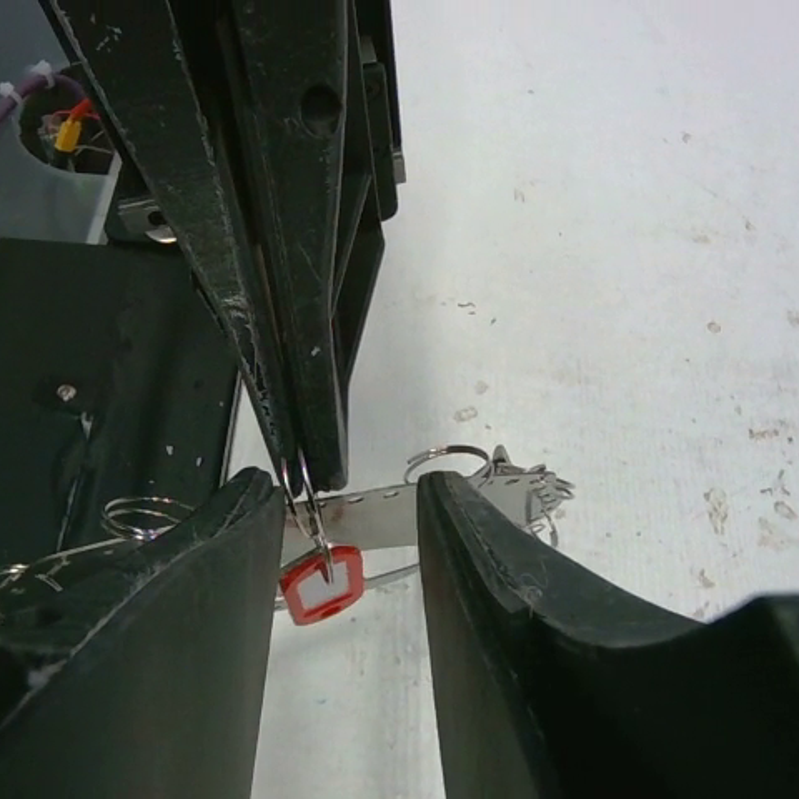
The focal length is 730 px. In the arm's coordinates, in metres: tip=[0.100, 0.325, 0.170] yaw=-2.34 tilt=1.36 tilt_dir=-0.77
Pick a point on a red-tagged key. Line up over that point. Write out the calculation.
Red-tagged key: pixel (317, 598)
Going straight down, the gripper lands at: (344, 534)
Error right in the picture: about -0.007 m
Error up in the picture: about -0.013 m
Picture right, in the arm's axes = (cos(yaw), sin(yaw)) = (cos(-2.34), sin(-2.34)) = (-0.696, -0.718)
Picture up, in the arm's axes = (-sin(yaw), cos(yaw)) = (0.718, -0.696)
Move = error right * picture right + error up * picture up = -0.007 * (-0.696, -0.718) + (-0.013) * (0.718, -0.696) = (-0.004, 0.014) m
New position = tip + move = (0.100, 0.325) + (-0.004, 0.014) = (0.096, 0.339) m
Length of the move = sqrt((-0.004)^2 + 0.014^2) = 0.015 m
Lined up to begin with (within 0.02 m)? 0.015 < 0.02, so yes
